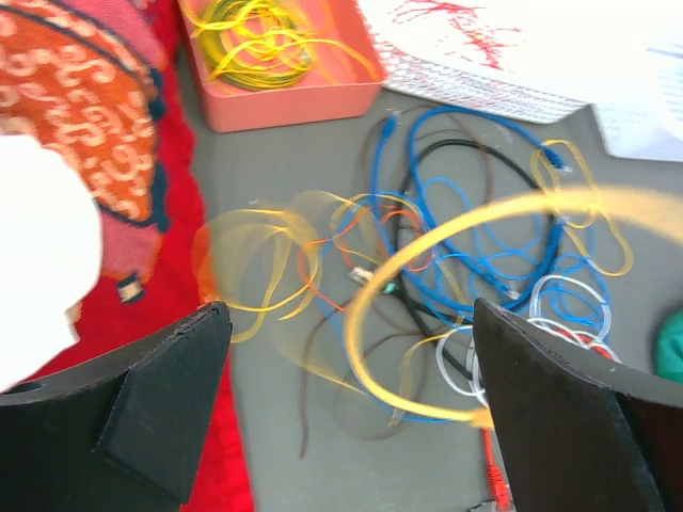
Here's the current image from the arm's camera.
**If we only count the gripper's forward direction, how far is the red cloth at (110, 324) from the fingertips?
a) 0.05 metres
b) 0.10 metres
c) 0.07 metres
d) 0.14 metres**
a)

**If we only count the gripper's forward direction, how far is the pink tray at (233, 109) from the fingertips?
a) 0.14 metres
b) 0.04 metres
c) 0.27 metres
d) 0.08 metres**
c)

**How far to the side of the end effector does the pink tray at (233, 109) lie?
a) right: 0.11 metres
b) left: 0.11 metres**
b)

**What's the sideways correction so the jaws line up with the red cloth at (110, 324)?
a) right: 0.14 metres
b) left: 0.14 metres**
b)

